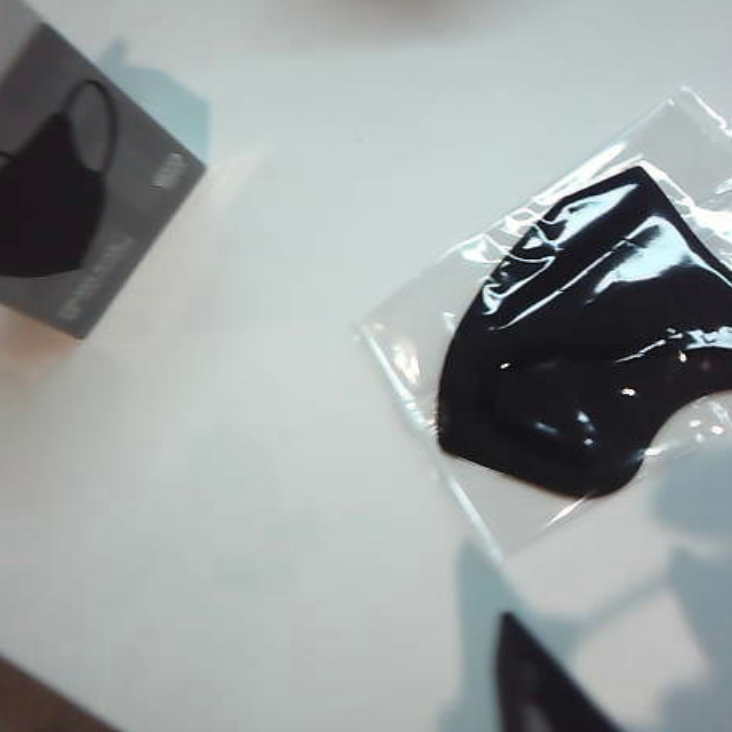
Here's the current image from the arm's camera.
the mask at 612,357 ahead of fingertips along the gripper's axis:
165 millimetres.
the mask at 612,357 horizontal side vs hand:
Right.
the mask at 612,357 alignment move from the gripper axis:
Right: 120 millimetres, down: 61 millimetres.
